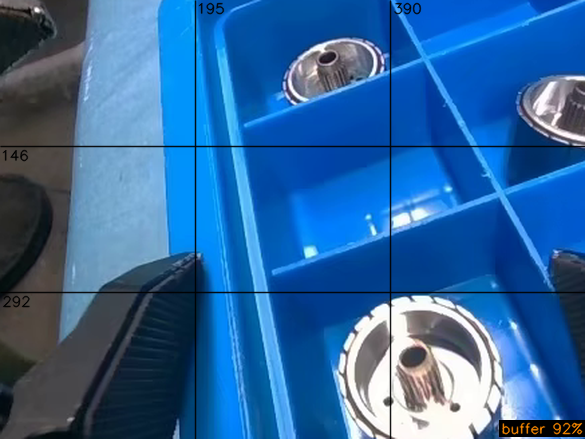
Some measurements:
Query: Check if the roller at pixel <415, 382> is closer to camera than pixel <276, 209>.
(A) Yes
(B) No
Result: (A) Yes
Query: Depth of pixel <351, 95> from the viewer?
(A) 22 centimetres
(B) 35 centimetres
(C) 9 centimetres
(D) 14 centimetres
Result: (D) 14 centimetres
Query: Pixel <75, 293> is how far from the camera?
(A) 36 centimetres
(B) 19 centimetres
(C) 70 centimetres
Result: (B) 19 centimetres
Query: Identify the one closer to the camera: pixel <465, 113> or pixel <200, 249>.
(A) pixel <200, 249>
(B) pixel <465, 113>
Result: (A) pixel <200, 249>
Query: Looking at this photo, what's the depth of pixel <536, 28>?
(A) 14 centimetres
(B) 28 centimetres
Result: (A) 14 centimetres
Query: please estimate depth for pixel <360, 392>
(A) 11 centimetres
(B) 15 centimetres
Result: (A) 11 centimetres
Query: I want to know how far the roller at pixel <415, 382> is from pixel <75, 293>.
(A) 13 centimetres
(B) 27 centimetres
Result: (A) 13 centimetres
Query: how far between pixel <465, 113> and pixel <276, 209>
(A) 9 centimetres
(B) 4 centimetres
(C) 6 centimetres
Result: (C) 6 centimetres
